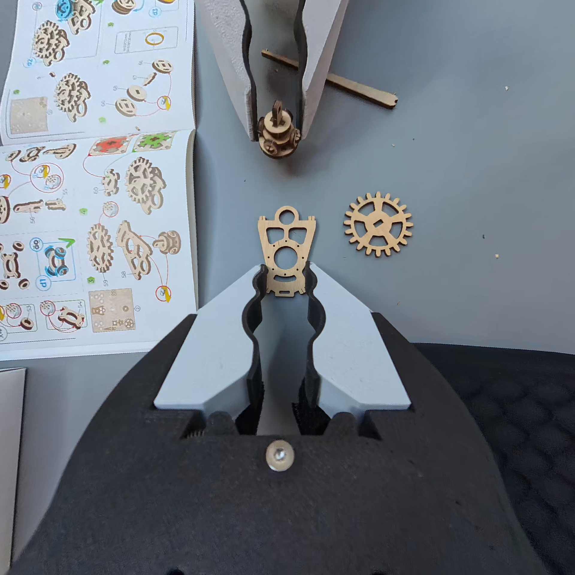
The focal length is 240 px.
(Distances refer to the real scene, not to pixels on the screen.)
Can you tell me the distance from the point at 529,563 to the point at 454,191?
0.176 metres

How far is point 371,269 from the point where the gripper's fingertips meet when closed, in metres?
0.055

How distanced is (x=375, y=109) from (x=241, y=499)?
0.717ft

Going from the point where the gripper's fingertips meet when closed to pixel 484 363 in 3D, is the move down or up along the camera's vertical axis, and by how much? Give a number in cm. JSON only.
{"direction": "down", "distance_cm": 5.4}

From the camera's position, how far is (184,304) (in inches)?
5.92

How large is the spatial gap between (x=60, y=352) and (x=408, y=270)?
0.227 m

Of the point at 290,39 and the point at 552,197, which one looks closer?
the point at 552,197

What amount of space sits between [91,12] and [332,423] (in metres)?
0.325

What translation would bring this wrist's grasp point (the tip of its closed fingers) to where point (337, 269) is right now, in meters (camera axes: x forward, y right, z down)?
(0.003, 0.033, 0.002)

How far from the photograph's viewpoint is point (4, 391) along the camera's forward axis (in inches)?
5.51

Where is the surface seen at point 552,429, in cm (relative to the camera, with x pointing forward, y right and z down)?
(12.0, 13.2, 7.1)

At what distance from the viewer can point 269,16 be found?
7.22 inches

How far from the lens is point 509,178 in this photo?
0.159m

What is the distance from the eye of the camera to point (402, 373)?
0.234ft

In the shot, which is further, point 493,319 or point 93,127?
point 93,127

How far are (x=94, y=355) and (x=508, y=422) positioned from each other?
0.778 feet

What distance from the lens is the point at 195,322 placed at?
91 millimetres

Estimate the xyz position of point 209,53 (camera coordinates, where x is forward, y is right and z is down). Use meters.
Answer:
(0.181, -0.058, -0.175)

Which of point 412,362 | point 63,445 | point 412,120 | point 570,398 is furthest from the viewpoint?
point 412,120

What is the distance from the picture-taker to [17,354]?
0.154m

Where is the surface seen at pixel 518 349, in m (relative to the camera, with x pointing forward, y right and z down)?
(0.140, 0.134, 0.036)

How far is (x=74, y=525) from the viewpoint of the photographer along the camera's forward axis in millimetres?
44

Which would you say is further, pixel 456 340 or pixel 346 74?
pixel 346 74

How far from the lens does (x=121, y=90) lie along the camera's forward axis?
174mm

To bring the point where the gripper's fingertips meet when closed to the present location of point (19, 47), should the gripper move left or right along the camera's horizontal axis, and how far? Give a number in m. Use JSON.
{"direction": "left", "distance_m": 0.206}

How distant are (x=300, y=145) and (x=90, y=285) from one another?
0.166 metres

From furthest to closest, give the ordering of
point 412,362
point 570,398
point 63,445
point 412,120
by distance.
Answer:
point 412,120 → point 63,445 → point 570,398 → point 412,362
